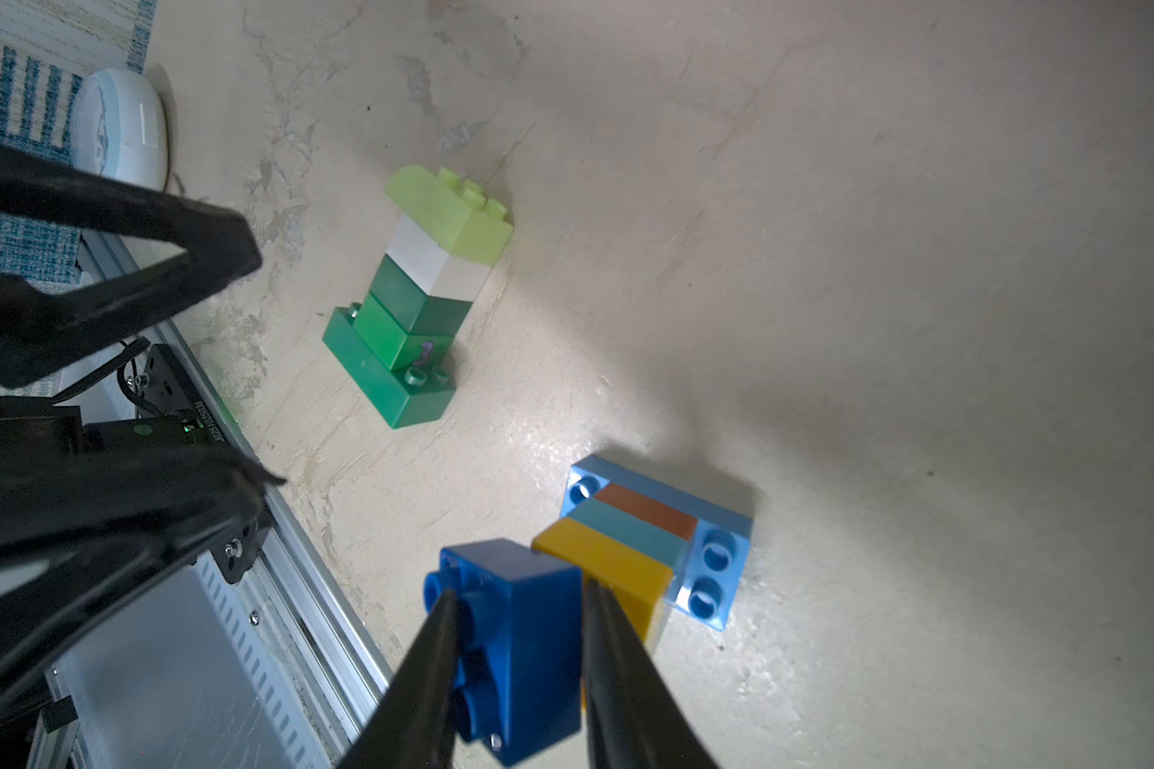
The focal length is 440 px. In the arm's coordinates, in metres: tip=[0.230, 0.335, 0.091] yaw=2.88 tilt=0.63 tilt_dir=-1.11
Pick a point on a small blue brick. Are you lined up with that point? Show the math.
Small blue brick: pixel (517, 589)
Going straight down, the gripper lands at: (528, 626)
Gap right in the image ≈ 0.005 m, after correcting for the viewing angle (in raw pixels, the point is left of the landing spot)
Gap up in the image ≈ 0.015 m
Image right, in the arm's axes = (cos(yaw), sin(yaw)) = (cos(2.88), sin(2.88)) = (-0.966, 0.259)
Image up, in the arm's axes = (-sin(yaw), cos(yaw)) = (-0.259, -0.966)
Move = gap right × image right + gap up × image up = 0.005 × (-0.966, 0.259) + 0.015 × (-0.259, -0.966) = (-0.009, -0.013) m
Target = tip + move = (0.230, 0.335) + (-0.009, -0.013) = (0.221, 0.322) m
Length of the move = √((-0.009)² + (-0.013)²) = 0.016 m
Lined up (within 0.02 m)? 0.016 < 0.02, so yes
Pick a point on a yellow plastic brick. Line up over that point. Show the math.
Yellow plastic brick: pixel (444, 201)
Going straight down, the gripper lands at: (528, 626)
Gap right in the image ≈ -0.066 m
Gap up in the image ≈ 0.115 m
Image right, in the arm's axes = (cos(yaw), sin(yaw)) = (cos(2.88), sin(2.88)) = (-0.966, 0.259)
Image up, in the arm's axes = (-sin(yaw), cos(yaw)) = (-0.259, -0.966)
Move = gap right × image right + gap up × image up = -0.066 × (-0.966, 0.259) + 0.115 × (-0.259, -0.966) = (0.034, -0.128) m
Target = tip + move = (0.230, 0.335) + (0.034, -0.128) = (0.264, 0.207) m
Length of the move = √(0.034² + (-0.128)²) = 0.132 m
Lined up already (within 0.02 m)? 0.132 ≥ 0.02, so no
